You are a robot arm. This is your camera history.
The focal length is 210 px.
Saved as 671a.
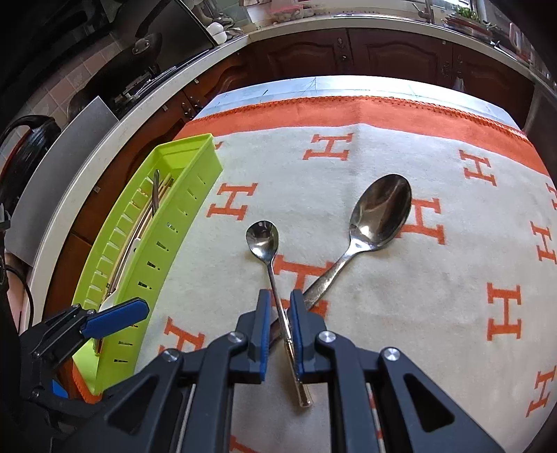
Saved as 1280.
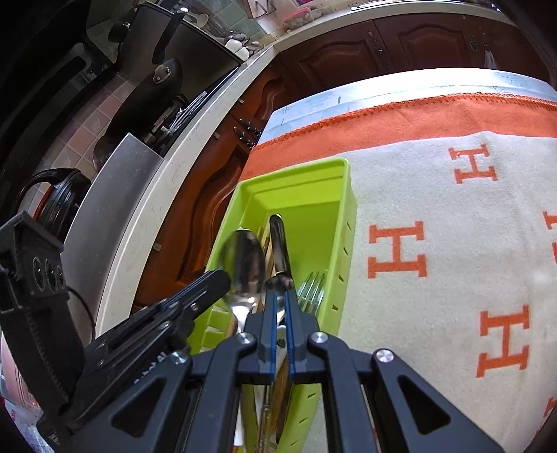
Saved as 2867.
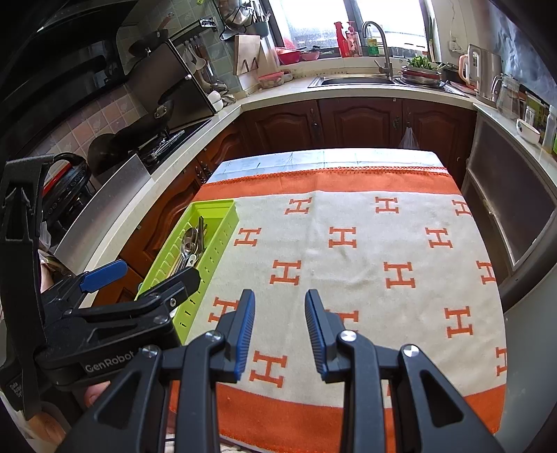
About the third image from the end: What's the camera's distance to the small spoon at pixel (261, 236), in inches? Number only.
6.7
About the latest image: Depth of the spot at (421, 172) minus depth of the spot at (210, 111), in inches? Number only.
-15.9
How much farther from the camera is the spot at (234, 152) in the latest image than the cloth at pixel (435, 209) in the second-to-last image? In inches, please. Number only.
28.4
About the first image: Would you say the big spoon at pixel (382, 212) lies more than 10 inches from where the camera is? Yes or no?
no
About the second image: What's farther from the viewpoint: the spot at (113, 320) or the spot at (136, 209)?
spot at (136, 209)
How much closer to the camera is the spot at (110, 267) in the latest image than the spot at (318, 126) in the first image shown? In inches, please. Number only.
2.7
